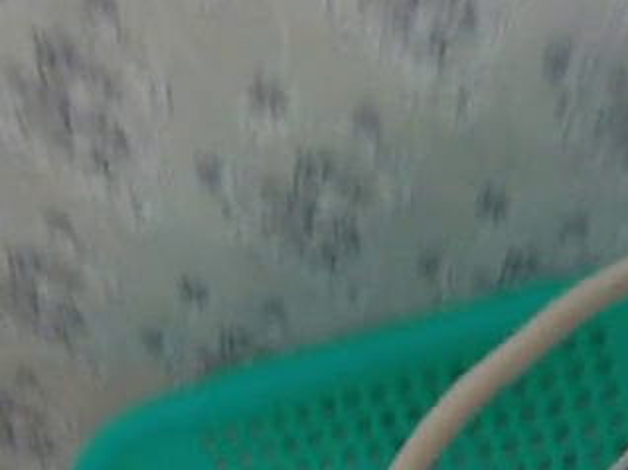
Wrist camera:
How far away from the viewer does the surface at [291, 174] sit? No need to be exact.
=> Approx. 0.26 meters.
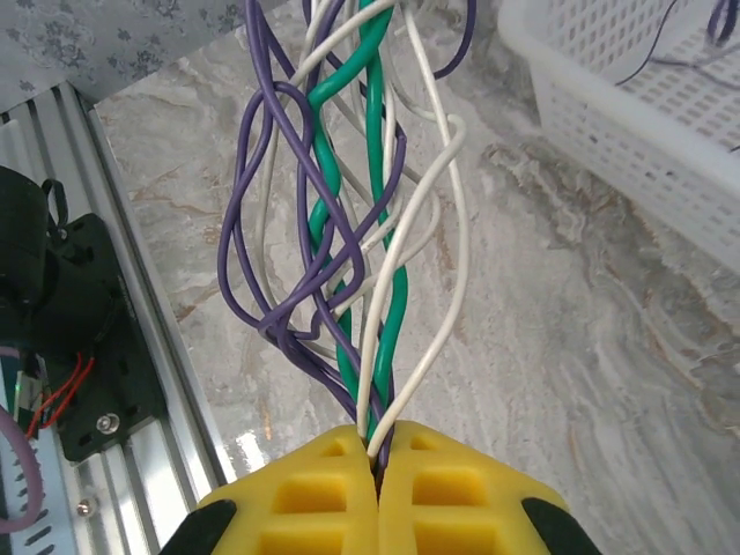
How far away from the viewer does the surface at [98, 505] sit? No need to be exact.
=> Approx. 0.28 meters.
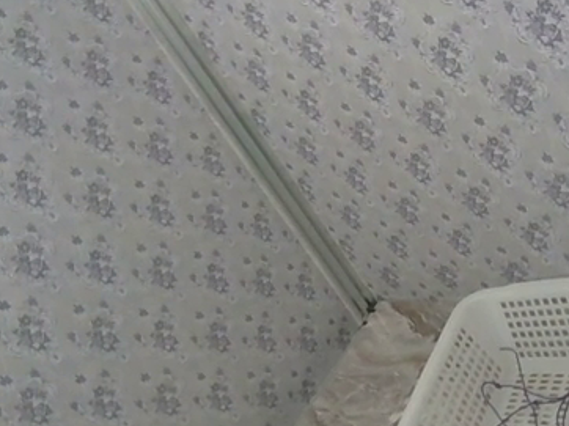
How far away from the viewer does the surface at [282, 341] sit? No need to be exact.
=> Approx. 0.97 meters.
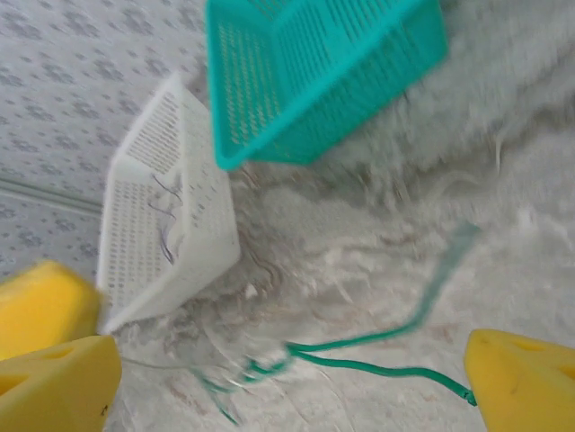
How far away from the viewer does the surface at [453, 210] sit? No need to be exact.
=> Approx. 0.28 meters.
